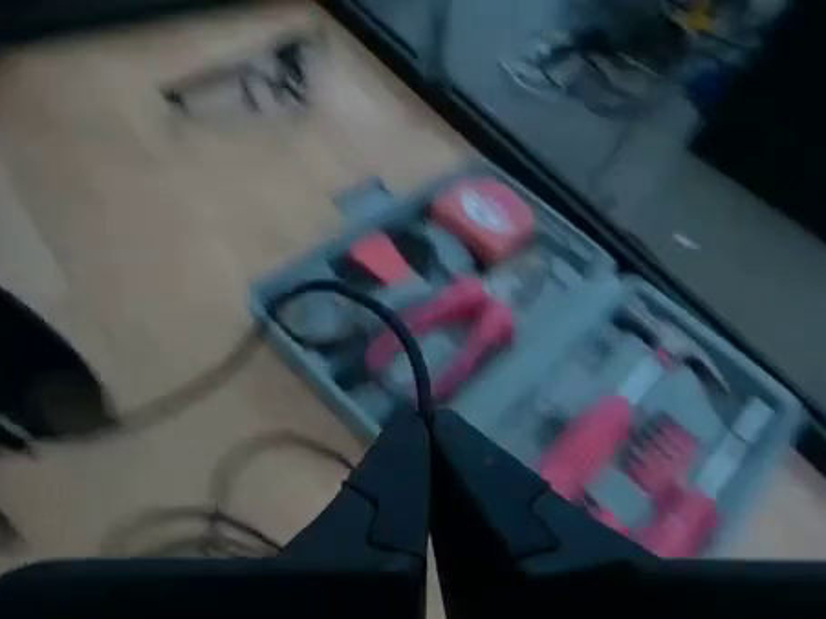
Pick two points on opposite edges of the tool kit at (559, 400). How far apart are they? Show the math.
True size ≈ 25.0 cm
Edge pixels: (341, 234), (727, 528)
Size in pixels = √((727 − 341)² + (528 − 234)²) = 485 px
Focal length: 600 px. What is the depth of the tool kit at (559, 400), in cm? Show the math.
Distance = focal length × true size ÷ size in pixels = 600 × 25.0 ÷ 485 = 30.9 cm
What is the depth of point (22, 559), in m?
0.244
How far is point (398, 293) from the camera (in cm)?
33.2
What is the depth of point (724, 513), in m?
0.285
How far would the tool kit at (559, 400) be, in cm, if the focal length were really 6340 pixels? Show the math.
Distance = focal length × true size ÷ size in pixels = 6340 × 25.0 ÷ 485 = 326.8 cm
